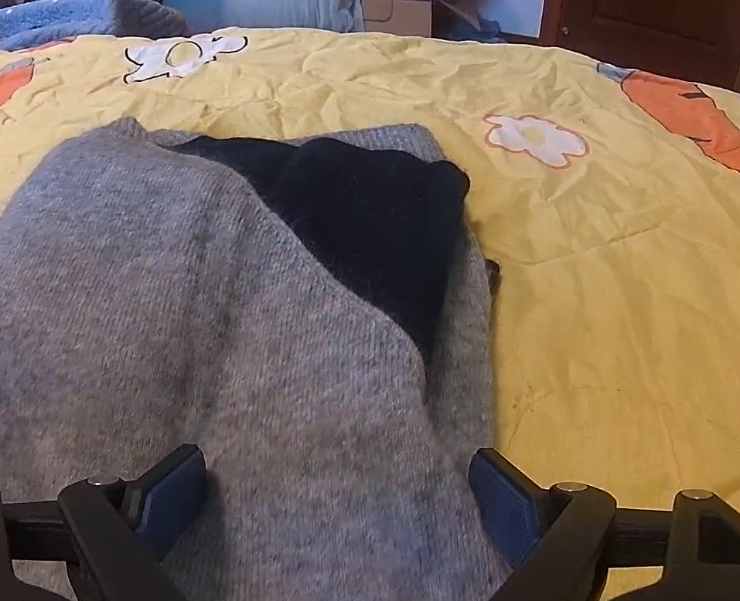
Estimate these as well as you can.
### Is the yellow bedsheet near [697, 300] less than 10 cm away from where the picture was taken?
no

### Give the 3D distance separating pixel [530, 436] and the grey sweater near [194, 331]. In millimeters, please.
112 mm

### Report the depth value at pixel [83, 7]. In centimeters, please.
61.7 cm

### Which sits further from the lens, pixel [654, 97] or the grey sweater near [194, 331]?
pixel [654, 97]

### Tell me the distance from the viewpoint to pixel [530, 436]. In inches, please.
7.1 in

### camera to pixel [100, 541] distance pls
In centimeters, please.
6.9 cm

